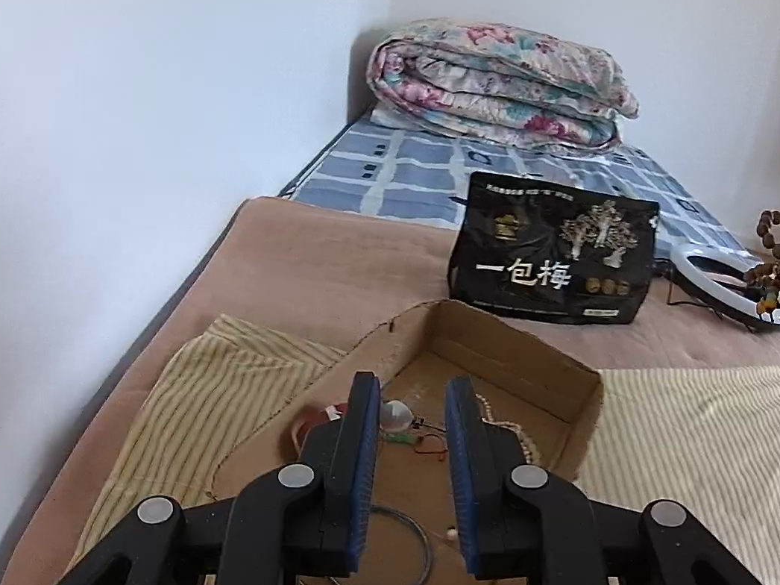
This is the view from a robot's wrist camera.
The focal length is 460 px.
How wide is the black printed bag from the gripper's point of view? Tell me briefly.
15.1 centimetres or so.
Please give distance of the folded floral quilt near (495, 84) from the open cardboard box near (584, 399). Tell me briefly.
Roughly 97.5 centimetres in a straight line.
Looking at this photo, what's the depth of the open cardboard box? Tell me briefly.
That's 34.8 centimetres.
